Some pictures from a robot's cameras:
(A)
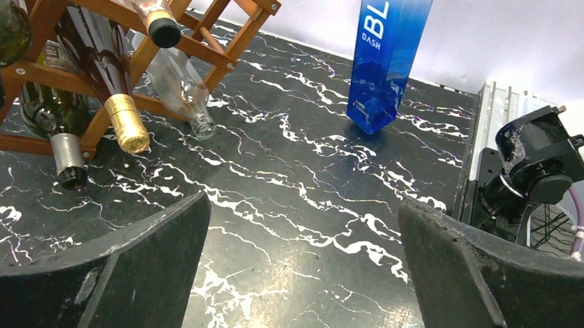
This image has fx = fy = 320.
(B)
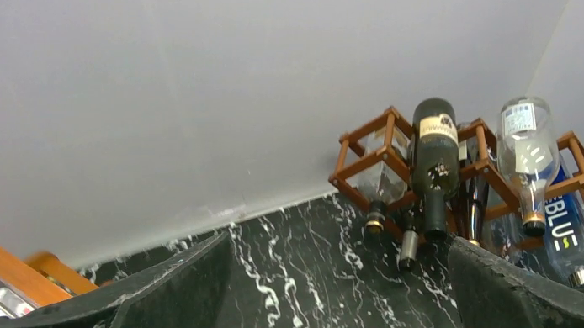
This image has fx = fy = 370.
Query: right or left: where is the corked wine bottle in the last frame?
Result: right
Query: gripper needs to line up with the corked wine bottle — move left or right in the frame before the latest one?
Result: left
